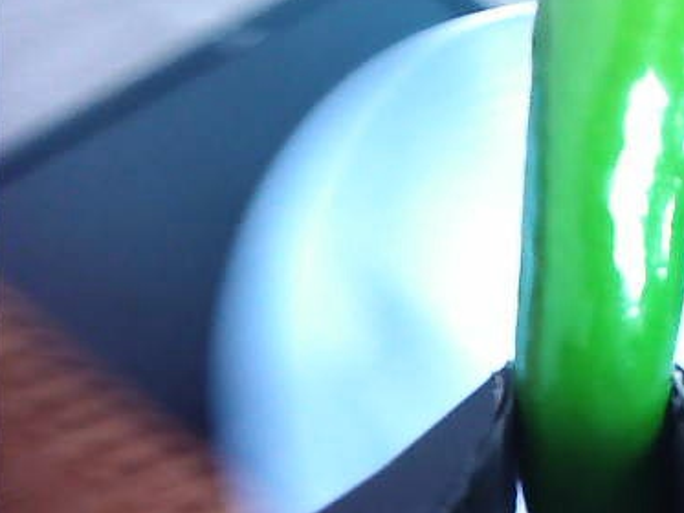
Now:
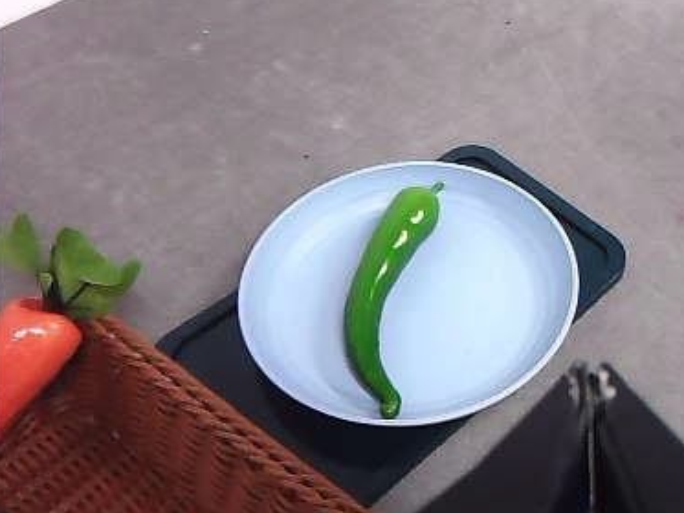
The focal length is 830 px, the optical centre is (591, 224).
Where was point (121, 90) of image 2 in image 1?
out of view
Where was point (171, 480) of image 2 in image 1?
out of view
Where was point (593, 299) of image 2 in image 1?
hidden
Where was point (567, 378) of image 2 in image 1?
on the gripper
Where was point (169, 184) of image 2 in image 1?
out of view
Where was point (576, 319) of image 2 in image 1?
hidden
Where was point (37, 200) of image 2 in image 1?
out of view
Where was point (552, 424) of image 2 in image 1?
on the gripper
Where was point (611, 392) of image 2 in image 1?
on the gripper
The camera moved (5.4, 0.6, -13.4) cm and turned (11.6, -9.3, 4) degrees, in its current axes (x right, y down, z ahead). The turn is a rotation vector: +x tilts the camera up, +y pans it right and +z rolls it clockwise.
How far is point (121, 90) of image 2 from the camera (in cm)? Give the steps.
In image 1: out of view, so can't triangulate
Estimated depth ≈ 63.4 cm
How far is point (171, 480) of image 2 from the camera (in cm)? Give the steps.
In image 1: out of view, so can't triangulate
Estimated depth ≈ 42.7 cm
